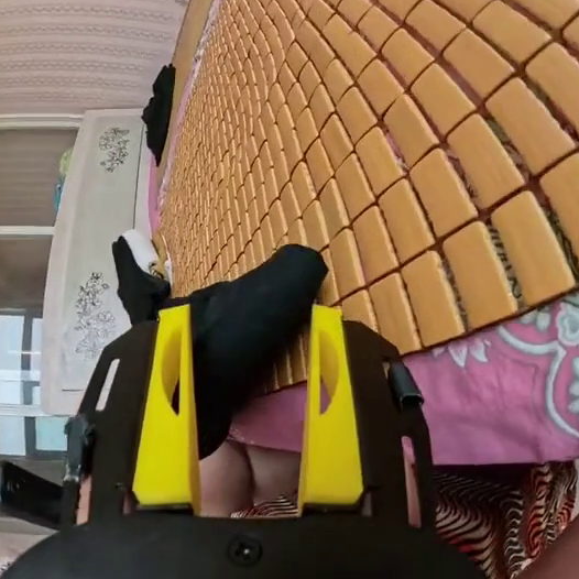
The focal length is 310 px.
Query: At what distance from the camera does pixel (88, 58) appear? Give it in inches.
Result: 53.8 inches.
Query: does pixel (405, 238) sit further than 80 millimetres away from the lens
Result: Yep.
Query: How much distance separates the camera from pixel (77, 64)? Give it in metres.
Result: 1.367 metres.
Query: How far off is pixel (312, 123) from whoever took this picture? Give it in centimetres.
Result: 23.5 centimetres.
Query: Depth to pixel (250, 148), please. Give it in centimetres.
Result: 36.6 centimetres.
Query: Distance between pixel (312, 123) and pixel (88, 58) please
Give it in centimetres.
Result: 214.3 centimetres.
